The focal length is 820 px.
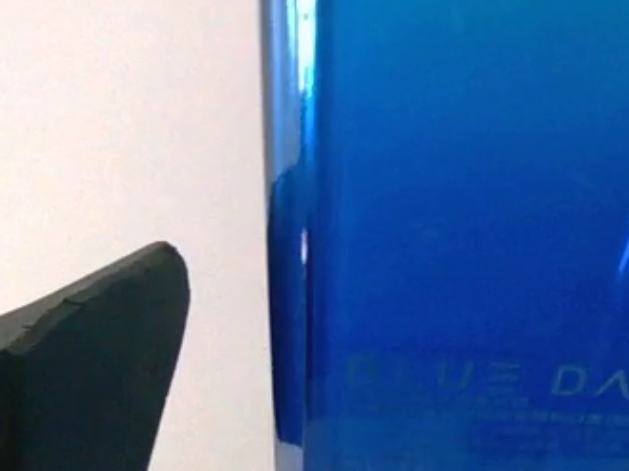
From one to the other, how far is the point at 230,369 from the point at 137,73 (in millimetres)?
201

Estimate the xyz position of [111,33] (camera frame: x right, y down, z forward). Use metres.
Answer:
(-0.126, -0.129, 0.538)

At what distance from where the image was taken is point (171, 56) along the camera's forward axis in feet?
1.78

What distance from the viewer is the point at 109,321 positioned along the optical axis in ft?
0.41

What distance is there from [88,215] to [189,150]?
0.241 feet

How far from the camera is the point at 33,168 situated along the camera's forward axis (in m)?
0.54

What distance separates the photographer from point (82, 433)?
117 mm

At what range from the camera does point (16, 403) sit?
0.328ft

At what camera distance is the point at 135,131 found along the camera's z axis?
0.55 metres

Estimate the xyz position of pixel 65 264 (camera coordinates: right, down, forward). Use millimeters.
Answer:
(-152, 17, 550)

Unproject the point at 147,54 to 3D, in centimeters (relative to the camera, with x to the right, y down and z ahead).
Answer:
(-10.4, -11.7, 54.3)

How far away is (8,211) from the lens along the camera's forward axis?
53.8cm

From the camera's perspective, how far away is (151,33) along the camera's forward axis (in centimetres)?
54.1

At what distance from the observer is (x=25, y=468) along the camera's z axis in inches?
4.05
